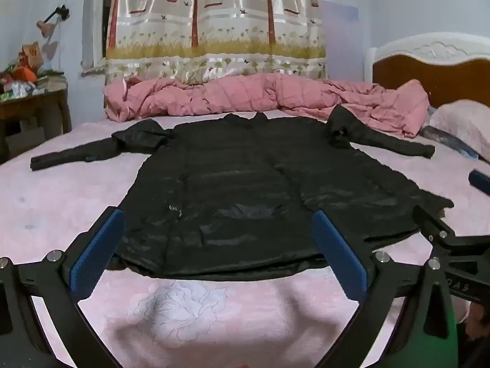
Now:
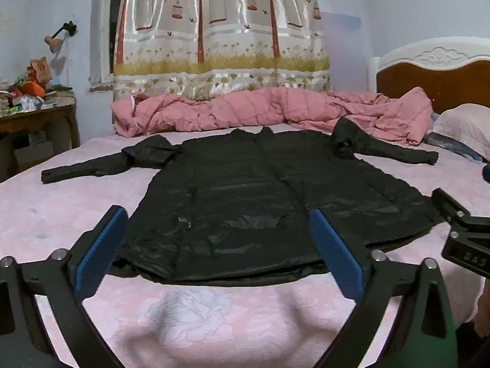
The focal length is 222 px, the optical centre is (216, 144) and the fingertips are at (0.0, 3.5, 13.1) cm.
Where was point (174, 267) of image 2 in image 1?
[164, 260]
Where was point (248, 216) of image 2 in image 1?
[242, 205]
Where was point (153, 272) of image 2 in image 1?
[141, 265]
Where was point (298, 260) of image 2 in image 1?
[295, 254]
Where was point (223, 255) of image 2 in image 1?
[216, 246]
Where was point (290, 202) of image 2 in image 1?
[286, 192]
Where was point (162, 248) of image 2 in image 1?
[151, 239]
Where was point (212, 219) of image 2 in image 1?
[204, 208]
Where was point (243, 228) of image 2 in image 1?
[237, 218]
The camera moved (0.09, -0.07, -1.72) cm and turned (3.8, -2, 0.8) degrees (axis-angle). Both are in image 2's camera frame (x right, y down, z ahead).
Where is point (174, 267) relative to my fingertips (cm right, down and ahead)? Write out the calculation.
Match in image 1: (164, 260)
Lens distortion: too large to triangulate
Depth ≈ 21.9 cm
Right of the camera ≈ -4.8 cm
Down from the camera ≈ 13.9 cm
Offset = (right, down, depth) − fingertips = (-4.8, 13.9, 21.9) − (0.0, 3.5, 13.1) = (-4.8, 10.4, 8.8) cm
Is that point where the fingertips would close? no
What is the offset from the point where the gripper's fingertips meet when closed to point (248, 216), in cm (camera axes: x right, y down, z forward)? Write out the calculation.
Match in image 1: (242, 205)
Lens distortion: small
Corrected for the turn = (242, 205) rotated by (-3.8, 2, -0.8) degrees = (251, 221)
Parallax in y = 221 − 216 = 5 px, too small to triangulate
Depth ≈ 31.4 cm
Right of the camera ≈ 4.7 cm
Down from the camera ≈ 10.7 cm
Offset = (right, down, depth) − fingertips = (4.7, 10.7, 31.4) − (0.0, 3.5, 13.1) = (4.7, 7.2, 18.3) cm
Is that point where the fingertips would close? no
